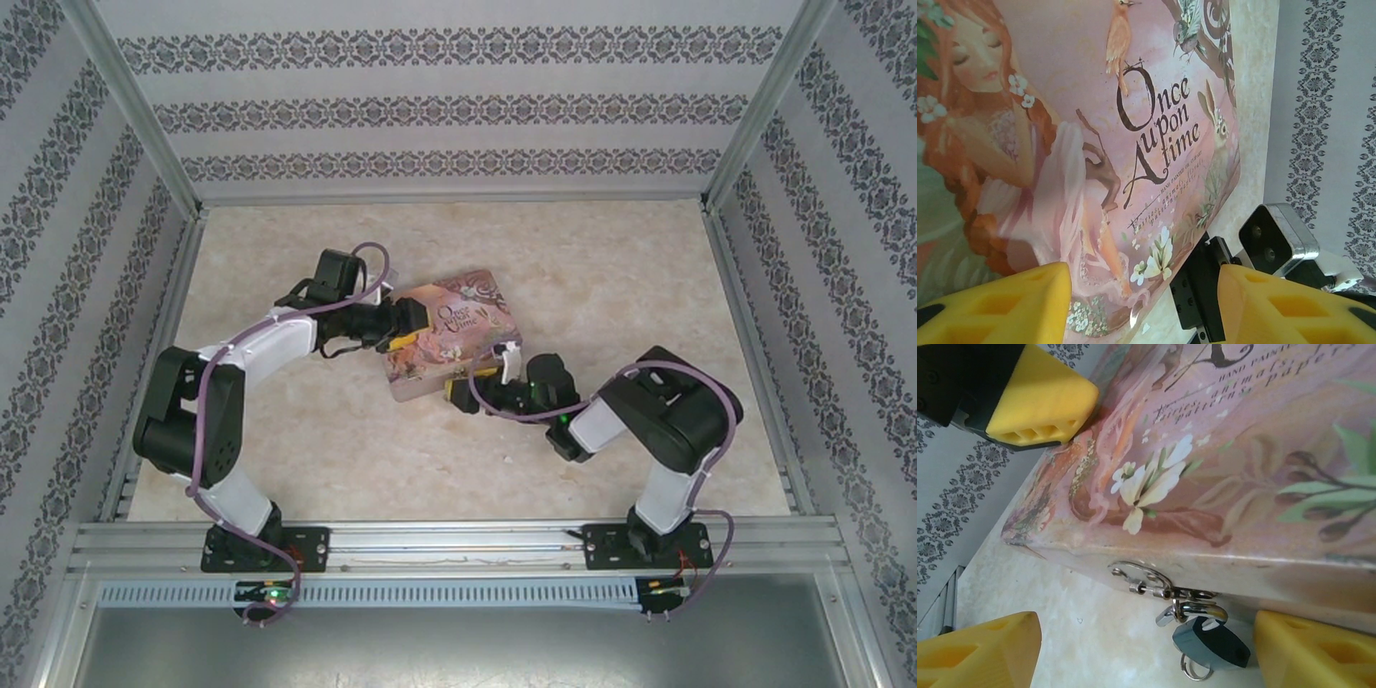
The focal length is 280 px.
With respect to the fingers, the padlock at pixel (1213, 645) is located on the right.
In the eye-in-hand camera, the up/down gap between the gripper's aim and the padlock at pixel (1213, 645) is 17 mm down.
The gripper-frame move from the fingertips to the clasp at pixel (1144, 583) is 1 mm to the left, 19 mm up and 2 mm back.
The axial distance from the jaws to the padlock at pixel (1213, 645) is 6 mm.
